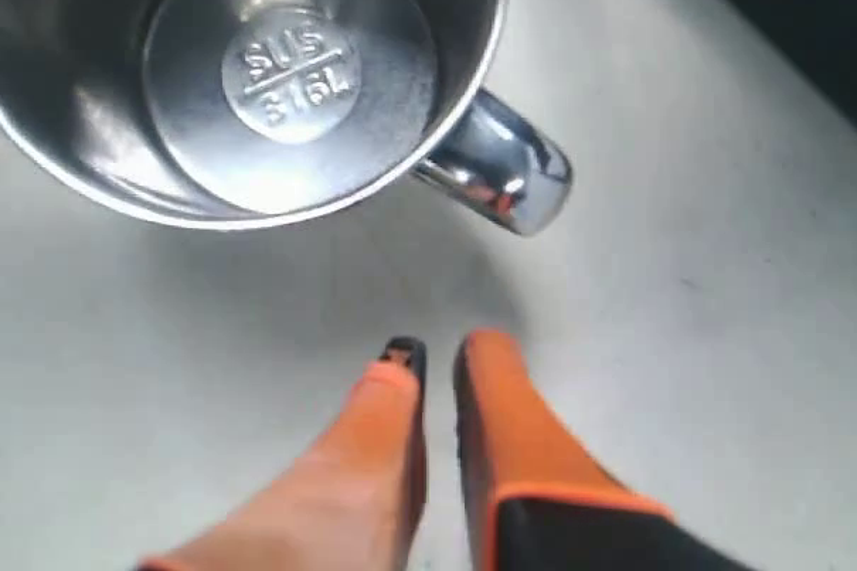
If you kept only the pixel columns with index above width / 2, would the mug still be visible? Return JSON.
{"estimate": "no"}
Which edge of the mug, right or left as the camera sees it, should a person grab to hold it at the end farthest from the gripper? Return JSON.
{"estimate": "left"}
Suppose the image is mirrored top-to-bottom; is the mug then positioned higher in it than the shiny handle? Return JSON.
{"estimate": "no"}
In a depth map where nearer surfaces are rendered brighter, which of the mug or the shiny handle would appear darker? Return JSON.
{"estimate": "the mug"}
